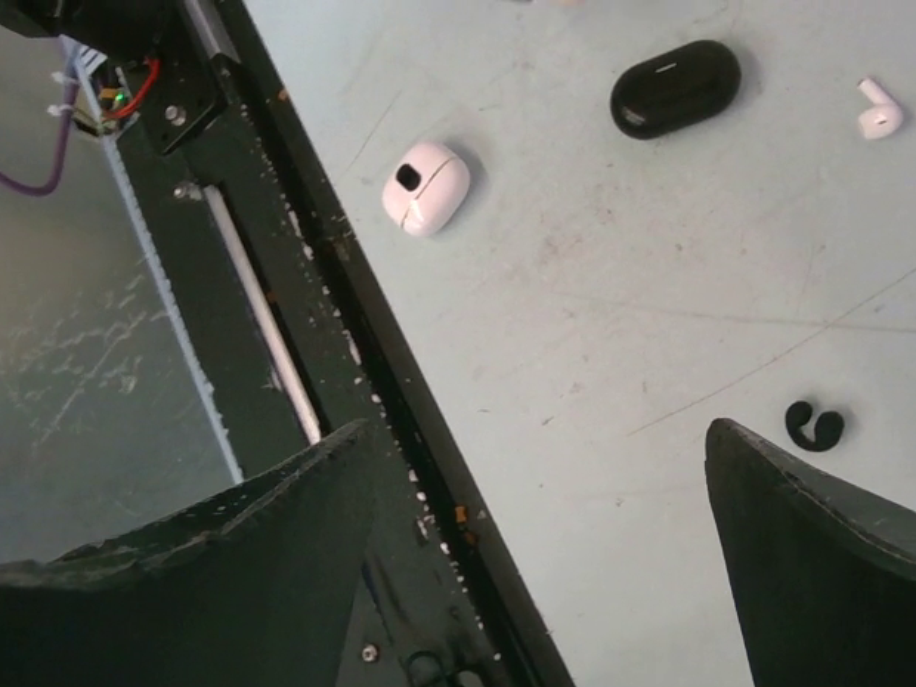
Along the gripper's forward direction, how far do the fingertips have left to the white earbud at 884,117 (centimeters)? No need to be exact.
around 19 cm
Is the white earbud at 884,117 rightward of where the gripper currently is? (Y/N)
Y
